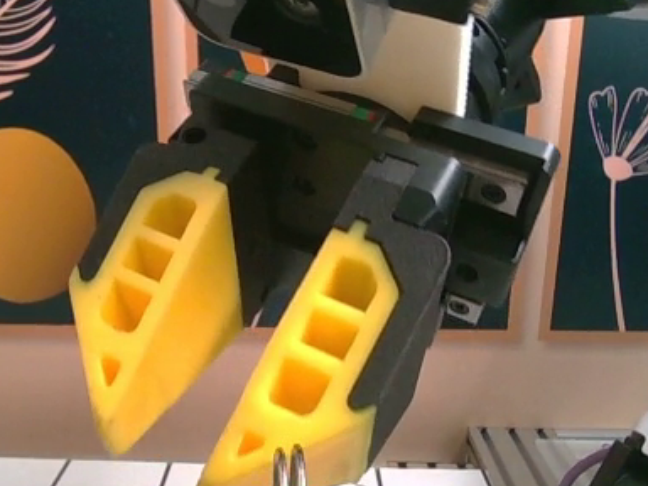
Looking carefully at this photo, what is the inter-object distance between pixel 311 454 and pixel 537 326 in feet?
1.996

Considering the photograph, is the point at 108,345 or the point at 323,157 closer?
the point at 108,345

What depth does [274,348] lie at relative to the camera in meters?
0.134

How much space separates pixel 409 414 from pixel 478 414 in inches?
2.86

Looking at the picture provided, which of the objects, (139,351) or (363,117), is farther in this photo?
(363,117)

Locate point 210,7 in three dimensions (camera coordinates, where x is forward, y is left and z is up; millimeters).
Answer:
(141, 24, 49)

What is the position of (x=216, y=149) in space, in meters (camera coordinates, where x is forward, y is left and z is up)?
(0.161, 0.026, 0.022)

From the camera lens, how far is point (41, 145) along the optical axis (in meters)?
0.646

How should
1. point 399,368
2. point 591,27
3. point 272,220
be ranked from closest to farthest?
1. point 399,368
2. point 272,220
3. point 591,27

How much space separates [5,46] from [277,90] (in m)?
0.559

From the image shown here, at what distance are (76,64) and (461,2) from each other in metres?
0.586

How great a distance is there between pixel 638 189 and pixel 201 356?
23.76 inches

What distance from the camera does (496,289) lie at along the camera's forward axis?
175 millimetres

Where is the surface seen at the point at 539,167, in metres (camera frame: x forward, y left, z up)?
(0.156, -0.049, 0.017)

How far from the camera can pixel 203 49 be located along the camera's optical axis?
24.81 inches

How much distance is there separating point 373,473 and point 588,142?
0.372 metres

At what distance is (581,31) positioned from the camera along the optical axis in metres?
0.629

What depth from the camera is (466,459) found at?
0.704 meters

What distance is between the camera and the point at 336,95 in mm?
175

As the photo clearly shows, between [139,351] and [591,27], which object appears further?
[591,27]

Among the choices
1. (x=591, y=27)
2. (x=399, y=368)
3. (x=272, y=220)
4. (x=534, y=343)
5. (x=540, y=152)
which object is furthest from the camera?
(x=534, y=343)

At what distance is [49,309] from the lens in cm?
68.1

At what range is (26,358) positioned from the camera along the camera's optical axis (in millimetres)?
689
